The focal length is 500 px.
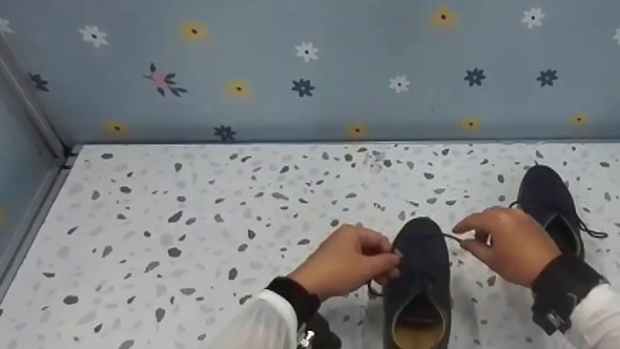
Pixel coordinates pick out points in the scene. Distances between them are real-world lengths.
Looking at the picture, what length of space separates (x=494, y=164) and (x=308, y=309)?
478 mm

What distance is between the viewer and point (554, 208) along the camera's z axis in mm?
673

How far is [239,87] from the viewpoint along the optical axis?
897 millimetres

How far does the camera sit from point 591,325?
0.46 metres

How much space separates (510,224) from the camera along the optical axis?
0.55 m

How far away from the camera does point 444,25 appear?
0.78m

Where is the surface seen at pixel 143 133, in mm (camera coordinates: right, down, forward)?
(-285, -72, 990)

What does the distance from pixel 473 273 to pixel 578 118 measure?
0.41 metres

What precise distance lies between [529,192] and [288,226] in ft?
1.28

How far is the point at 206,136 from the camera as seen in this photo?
0.98 meters

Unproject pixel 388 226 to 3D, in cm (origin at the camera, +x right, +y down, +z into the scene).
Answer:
(12.4, 8.4, 80.3)

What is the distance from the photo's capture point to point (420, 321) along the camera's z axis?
2.071ft

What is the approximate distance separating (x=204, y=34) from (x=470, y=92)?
1.454ft

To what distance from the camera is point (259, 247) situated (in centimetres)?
79.9

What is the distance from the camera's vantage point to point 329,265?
1.892 ft

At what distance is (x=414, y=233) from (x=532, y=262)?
0.24 metres

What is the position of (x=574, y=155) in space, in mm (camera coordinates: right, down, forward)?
(487, -37, 858)

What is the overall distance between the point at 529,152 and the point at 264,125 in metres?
0.49
